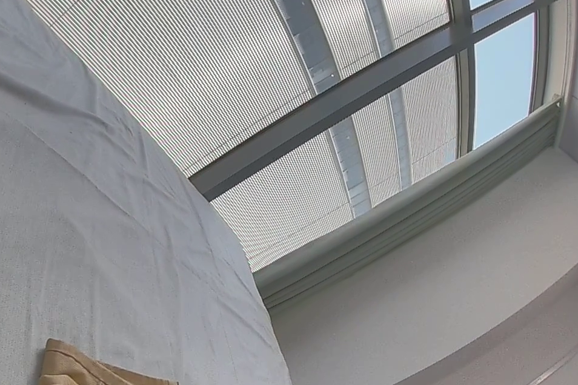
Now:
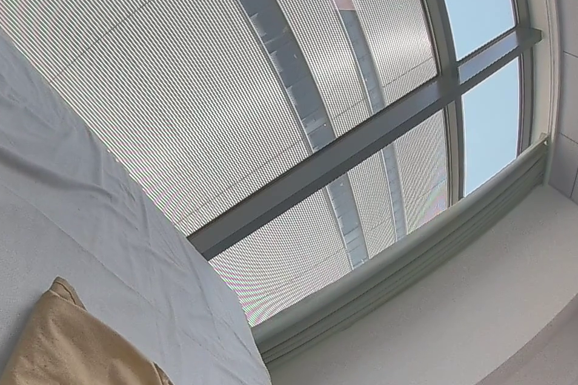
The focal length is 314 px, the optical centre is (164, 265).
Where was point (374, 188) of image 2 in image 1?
[380, 139]
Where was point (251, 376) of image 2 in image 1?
[251, 315]
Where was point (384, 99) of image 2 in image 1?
[394, 47]
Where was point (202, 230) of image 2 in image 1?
[201, 172]
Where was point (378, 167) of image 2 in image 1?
[385, 115]
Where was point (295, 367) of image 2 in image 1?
[295, 314]
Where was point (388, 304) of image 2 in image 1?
[391, 254]
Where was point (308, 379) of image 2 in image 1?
[307, 326]
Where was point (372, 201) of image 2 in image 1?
[379, 155]
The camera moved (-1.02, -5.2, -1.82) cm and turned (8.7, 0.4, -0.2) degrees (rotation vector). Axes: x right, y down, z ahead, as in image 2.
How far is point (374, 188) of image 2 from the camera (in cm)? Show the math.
In image 1: (380, 139)
Lens distortion: too large to triangulate
Depth by eye ≈ 143.6 cm
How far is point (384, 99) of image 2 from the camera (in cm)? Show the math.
In image 1: (394, 47)
Lens distortion: too large to triangulate
Depth by eye ≈ 121.8 cm
